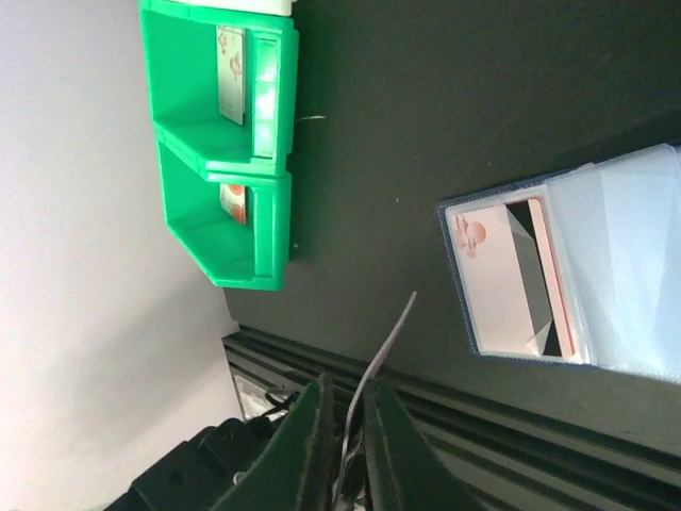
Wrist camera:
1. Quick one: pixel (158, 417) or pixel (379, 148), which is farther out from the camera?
Pixel (158, 417).
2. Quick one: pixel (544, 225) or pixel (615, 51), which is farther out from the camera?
Pixel (544, 225).
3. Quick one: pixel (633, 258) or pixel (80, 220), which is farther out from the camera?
Pixel (80, 220).
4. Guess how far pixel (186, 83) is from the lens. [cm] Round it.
43 cm.
